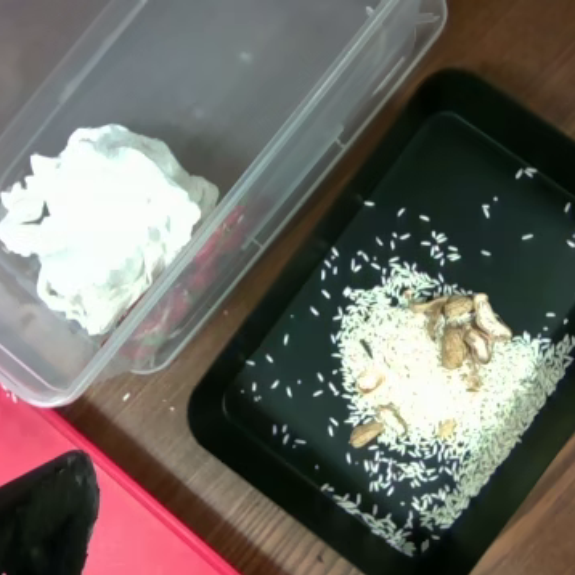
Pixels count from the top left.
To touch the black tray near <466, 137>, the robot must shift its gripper 77 millimeters right, 20 millimeters up and 276 millimeters forward.
